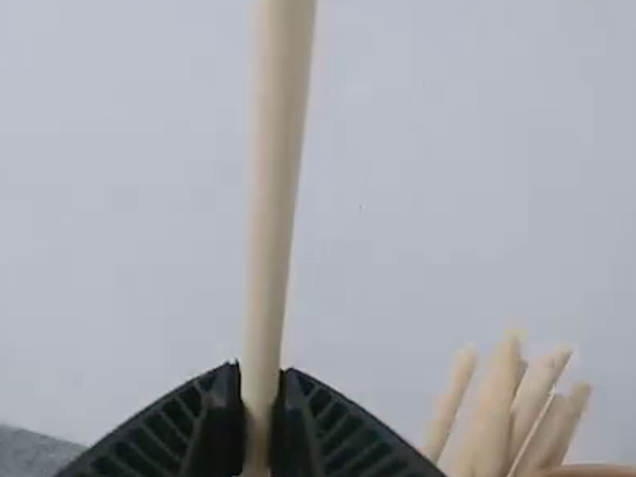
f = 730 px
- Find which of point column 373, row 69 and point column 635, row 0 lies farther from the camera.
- Point column 373, row 69
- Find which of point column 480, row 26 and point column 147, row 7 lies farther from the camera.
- Point column 147, row 7
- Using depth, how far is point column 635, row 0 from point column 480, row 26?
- 0.064 meters
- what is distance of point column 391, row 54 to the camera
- 0.351 meters
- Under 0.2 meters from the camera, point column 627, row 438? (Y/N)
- N
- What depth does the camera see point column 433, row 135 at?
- 0.360 meters
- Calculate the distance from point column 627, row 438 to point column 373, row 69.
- 0.240 meters
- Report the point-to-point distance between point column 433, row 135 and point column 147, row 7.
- 0.167 meters
